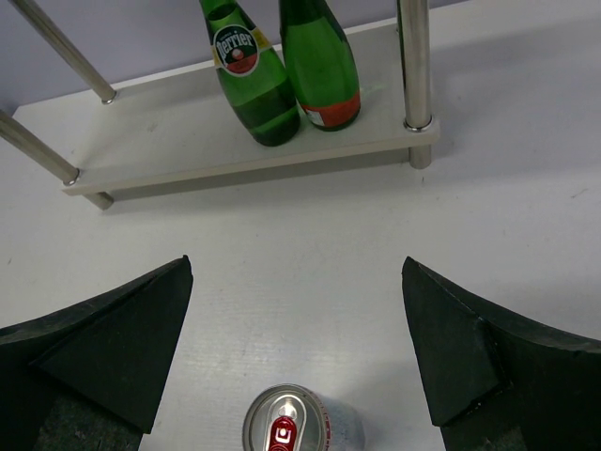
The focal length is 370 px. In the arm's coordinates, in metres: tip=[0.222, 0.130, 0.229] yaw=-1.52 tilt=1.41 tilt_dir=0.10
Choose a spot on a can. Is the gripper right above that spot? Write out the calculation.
Can: at (290, 427)
Spot straight below the gripper: (378, 364)
Error right in the picture ~ -0.035 m
Error up in the picture ~ -0.054 m
Picture right, in the arm's axes = (cos(yaw), sin(yaw)) = (cos(-1.52), sin(-1.52)) = (0.051, -0.999)
Picture up, in the arm's axes = (-sin(yaw), cos(yaw)) = (0.999, 0.051)
Move = error right * picture right + error up * picture up = -0.035 * (0.051, -0.999) + (-0.054) * (0.999, 0.051) = (-0.056, 0.032) m
Goal = tip + move = (0.222, 0.130) + (-0.056, 0.032) = (0.166, 0.162) m
Distance to move = sqrt((-0.056)**2 + 0.032**2) = 0.064 m
Lined up (within 0.02 m)? 0.064 >= 0.02, so no
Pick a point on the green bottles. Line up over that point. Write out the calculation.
Green bottles: at (255, 95)
Spot straight below the gripper: (378, 364)
Error right in the picture ~ -0.079 m
Error up in the picture ~ 0.228 m
Picture right, in the arm's axes = (cos(yaw), sin(yaw)) = (cos(-1.52), sin(-1.52)) = (0.051, -0.999)
Picture up, in the arm's axes = (-sin(yaw), cos(yaw)) = (0.999, 0.051)
Move = error right * picture right + error up * picture up = -0.079 * (0.051, -0.999) + 0.228 * (0.999, 0.051) = (0.224, 0.091) m
Goal = tip + move = (0.222, 0.130) + (0.224, 0.091) = (0.446, 0.221) m
Distance to move = sqrt(0.224**2 + 0.091**2) = 0.242 m
Already lined up (within 0.02 m)? 0.242 >= 0.02, so no
